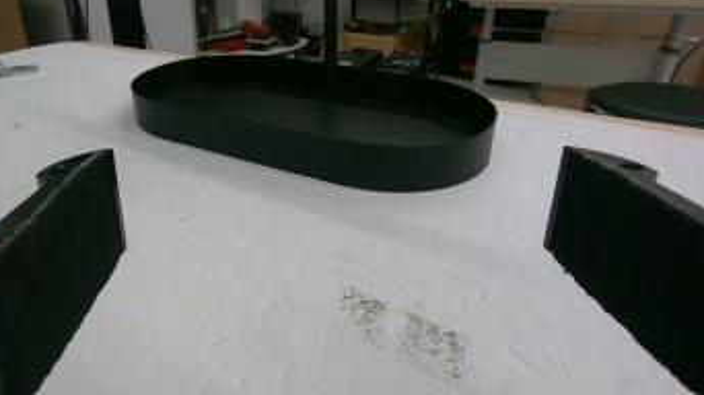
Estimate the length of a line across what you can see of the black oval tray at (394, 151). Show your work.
Physical span ≈ 25.7 cm
Edge pixels: (135, 96), (491, 147)
Span in pixels = √((491 - 135)² + (147 - 96)²) = 360 px
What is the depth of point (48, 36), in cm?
238.2
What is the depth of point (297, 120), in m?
0.378
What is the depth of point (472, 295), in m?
0.188
